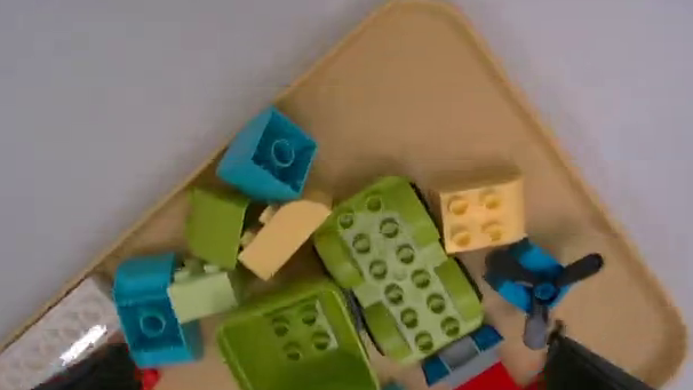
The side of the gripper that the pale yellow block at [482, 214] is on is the right.
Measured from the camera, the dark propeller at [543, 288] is 22.6 centimetres away.
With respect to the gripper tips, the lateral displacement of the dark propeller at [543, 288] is 10.5 centimetres to the right.
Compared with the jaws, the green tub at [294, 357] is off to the left.
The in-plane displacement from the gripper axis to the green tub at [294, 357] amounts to 2.2 centimetres to the left and 10.0 centimetres down.
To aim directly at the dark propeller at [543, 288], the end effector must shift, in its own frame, down.
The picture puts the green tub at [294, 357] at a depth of 22.9 centimetres.
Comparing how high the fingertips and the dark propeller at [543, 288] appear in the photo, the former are lower.
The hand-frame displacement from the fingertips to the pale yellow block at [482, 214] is 7.3 centimetres to the right, 3.2 centimetres down and 12.9 centimetres forward.
